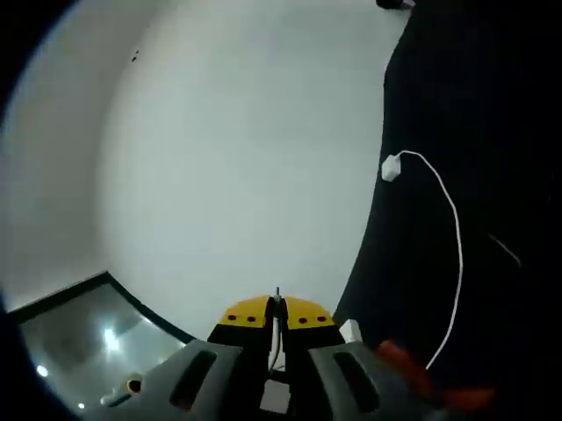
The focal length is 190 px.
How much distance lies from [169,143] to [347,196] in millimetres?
710

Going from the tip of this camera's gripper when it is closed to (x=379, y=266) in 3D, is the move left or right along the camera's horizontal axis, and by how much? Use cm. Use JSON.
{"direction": "right", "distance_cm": 20.6}

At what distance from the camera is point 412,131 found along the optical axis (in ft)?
0.917

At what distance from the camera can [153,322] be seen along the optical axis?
775 millimetres

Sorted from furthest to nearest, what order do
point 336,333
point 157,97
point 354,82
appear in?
1. point 157,97
2. point 354,82
3. point 336,333

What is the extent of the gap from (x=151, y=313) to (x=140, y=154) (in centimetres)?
93.2

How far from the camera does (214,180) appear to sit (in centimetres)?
61.6

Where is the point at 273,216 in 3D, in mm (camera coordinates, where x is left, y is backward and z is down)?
(21, -594, 18)

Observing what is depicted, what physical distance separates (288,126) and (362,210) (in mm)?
349

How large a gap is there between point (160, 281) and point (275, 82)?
40.63 inches

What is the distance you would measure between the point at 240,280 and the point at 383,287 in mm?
509

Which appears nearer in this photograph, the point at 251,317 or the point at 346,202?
the point at 251,317

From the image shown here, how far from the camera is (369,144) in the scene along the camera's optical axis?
502 mm

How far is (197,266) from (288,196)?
469mm

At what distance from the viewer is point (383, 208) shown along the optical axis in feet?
1.369

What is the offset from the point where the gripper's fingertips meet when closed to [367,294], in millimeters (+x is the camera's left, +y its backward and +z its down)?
(-194, -242, 142)

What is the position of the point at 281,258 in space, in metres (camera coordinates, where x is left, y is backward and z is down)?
(-0.005, -0.608, 0.160)

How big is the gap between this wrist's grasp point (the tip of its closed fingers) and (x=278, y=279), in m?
0.526

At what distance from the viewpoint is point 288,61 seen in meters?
0.507

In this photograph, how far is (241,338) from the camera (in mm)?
62

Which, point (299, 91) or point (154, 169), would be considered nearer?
point (299, 91)

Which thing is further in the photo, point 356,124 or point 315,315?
point 356,124

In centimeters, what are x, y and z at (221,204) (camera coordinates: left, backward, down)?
(20.3, -62.3, -2.0)

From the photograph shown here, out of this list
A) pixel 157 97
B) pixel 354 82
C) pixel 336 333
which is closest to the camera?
pixel 336 333

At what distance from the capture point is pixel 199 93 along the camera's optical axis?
1.927 feet

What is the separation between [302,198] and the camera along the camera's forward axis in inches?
22.38

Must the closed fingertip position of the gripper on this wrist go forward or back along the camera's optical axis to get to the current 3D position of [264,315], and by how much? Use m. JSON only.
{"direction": "back", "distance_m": 0.045}
